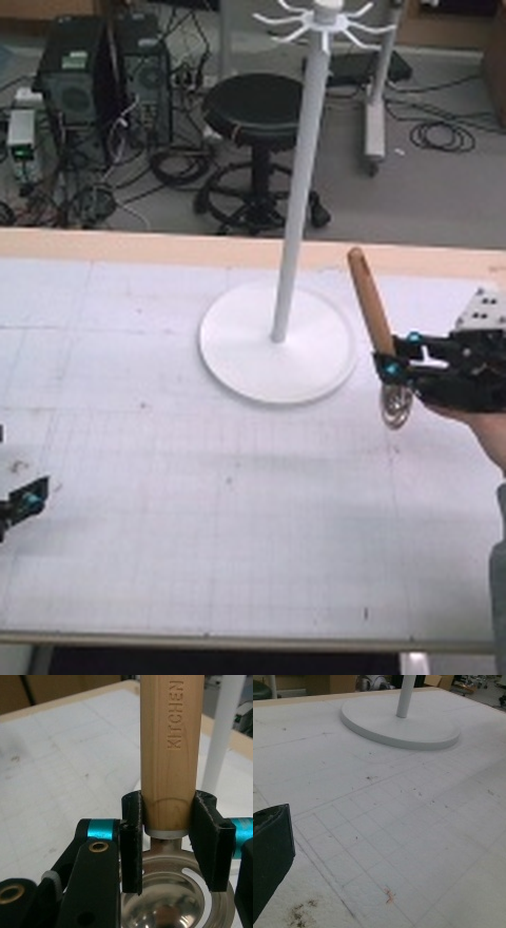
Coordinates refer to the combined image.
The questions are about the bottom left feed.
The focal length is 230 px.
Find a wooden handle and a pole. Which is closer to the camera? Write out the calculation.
Wooden handle: at (169, 749), depth ≈ 9.0 cm
Pole: at (221, 742), depth ≈ 24.4 cm
Comparison: 9.0 < 24.4
Closer: wooden handle
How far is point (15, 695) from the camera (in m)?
1.639
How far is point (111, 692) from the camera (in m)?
0.635
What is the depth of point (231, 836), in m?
0.073
